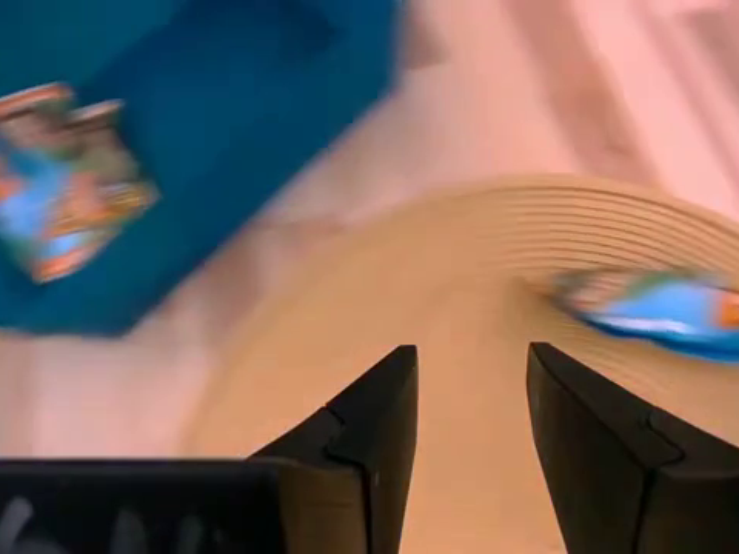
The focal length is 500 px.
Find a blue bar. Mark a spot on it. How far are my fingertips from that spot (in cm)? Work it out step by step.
Where the fingertips would meet: at (476, 369), depth ≈ 11.0 cm
Blue bar: at (690, 314), depth ≈ 22.6 cm
Forward = object depth − fingertip depth = 22.6 − 11.0 = 11.6 cm
Right of the fingertips ≈ 10.8 cm
Down from the fingertips ≈ -0.4 cm
Straight-line distance = √(forward² + right² + down²) = √(11.6² + 10.8² + (-0.4)²) = 15.9 cm
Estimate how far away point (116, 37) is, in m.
0.324
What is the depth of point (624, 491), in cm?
6.4
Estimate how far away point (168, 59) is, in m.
0.327
